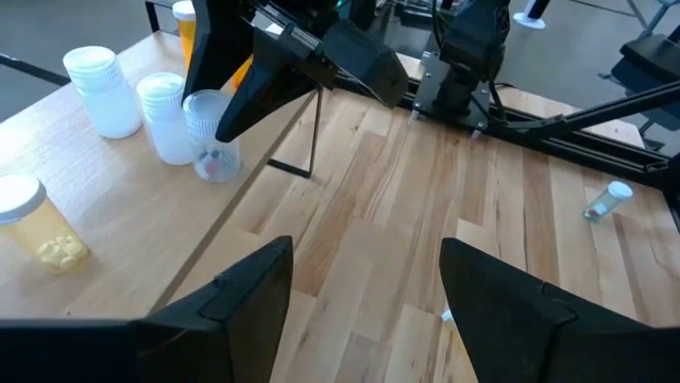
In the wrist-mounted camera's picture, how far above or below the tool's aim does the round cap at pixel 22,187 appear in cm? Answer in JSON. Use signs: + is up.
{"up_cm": 0.3}
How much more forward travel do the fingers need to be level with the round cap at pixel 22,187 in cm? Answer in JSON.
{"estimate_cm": 5.6}
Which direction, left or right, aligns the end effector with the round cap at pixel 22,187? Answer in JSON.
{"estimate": "left"}
